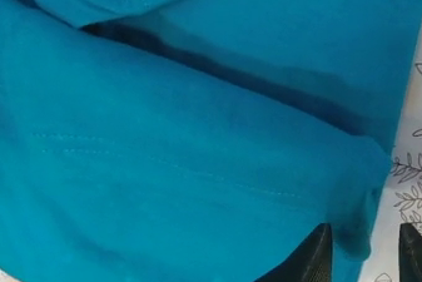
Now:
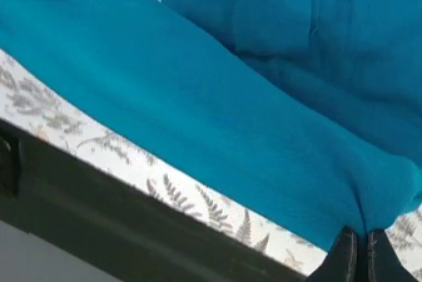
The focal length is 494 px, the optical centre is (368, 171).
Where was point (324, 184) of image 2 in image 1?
out of view
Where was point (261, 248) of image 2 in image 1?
out of view
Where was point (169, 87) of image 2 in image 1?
out of view
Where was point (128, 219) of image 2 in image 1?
out of view
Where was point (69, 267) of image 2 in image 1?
out of view
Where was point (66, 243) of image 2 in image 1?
out of view
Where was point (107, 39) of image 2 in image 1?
out of view
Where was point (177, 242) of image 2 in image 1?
out of view
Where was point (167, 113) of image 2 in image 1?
out of view
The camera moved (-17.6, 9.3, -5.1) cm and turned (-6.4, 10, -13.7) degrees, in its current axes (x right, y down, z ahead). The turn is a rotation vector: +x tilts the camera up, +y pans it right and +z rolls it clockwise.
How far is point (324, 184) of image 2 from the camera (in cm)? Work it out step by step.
In image 1: out of view, so can't triangulate
Depth ≈ 17.6 cm
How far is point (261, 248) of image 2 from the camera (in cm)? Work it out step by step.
In image 1: out of view, so can't triangulate
Depth ≈ 40.4 cm
